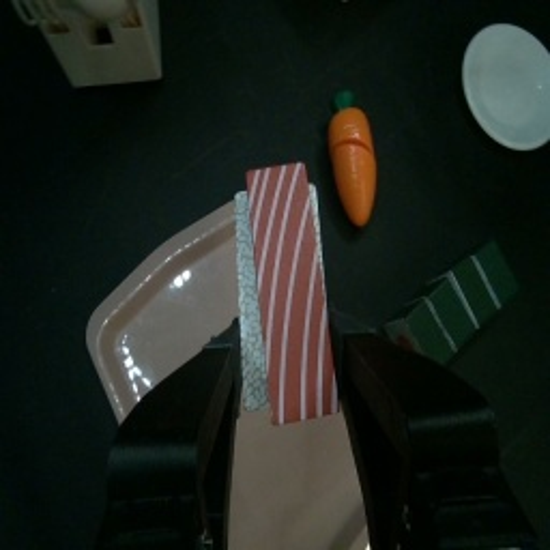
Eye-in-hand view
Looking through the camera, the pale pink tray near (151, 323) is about 0.272 meters away.
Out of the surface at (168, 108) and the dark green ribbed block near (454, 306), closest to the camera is the dark green ribbed block near (454, 306).
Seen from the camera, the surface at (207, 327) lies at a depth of 0.273 meters.
